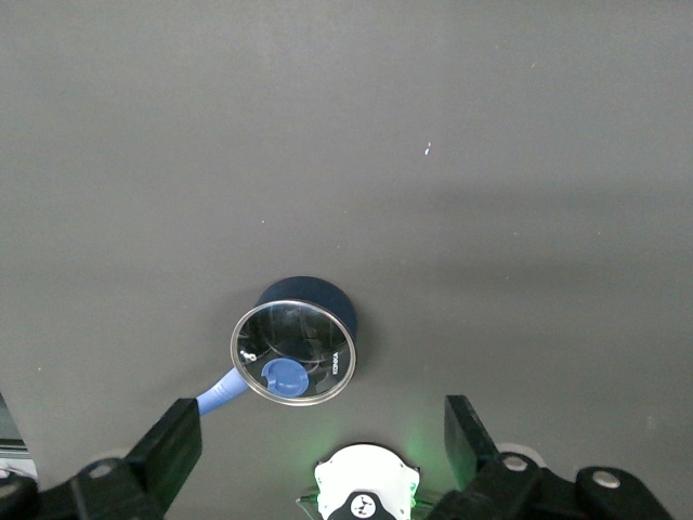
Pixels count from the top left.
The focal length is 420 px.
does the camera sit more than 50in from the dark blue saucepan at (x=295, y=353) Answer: No.
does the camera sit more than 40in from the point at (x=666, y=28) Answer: No.
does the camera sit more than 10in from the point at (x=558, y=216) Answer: Yes.
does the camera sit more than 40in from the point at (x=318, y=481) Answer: No.
